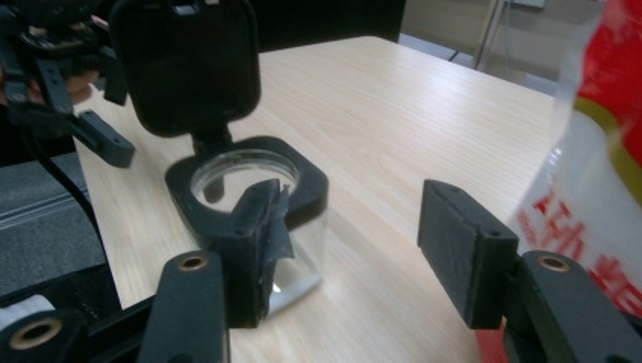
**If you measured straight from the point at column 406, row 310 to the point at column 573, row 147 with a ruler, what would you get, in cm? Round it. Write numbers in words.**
Thirteen centimetres

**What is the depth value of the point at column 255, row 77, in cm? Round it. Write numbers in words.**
Twenty centimetres

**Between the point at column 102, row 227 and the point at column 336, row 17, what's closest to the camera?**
The point at column 102, row 227

